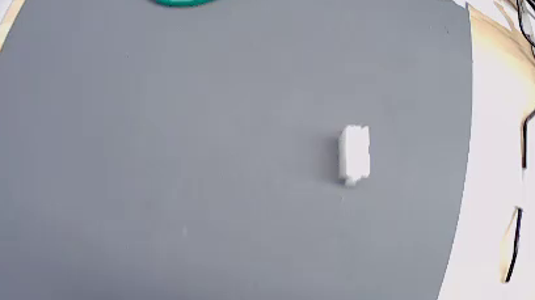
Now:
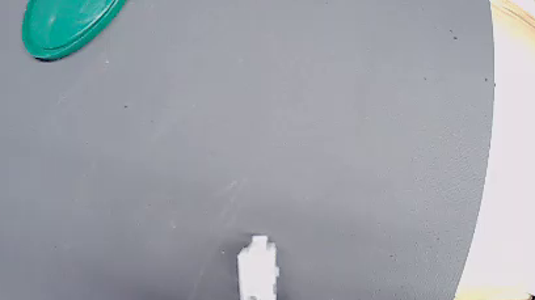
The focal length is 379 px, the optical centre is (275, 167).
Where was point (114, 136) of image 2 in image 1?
[240, 63]
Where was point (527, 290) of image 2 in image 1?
[513, 199]
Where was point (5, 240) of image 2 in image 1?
[88, 153]
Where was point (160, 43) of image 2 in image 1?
[274, 11]
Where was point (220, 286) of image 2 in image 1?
[316, 167]
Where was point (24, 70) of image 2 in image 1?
[138, 12]
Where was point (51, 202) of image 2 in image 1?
[167, 110]
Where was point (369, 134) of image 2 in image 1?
[403, 78]
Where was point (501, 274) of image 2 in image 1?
[491, 180]
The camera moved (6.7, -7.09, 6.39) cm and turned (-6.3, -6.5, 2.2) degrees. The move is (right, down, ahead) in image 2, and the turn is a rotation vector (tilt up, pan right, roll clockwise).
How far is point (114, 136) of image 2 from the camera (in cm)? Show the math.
In image 1: (240, 63)
Lens distortion: too large to triangulate
Depth ≈ 14.2 cm
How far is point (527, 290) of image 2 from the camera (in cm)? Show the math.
In image 1: (513, 199)
Lens distortion: too large to triangulate
Depth ≈ 13.1 cm
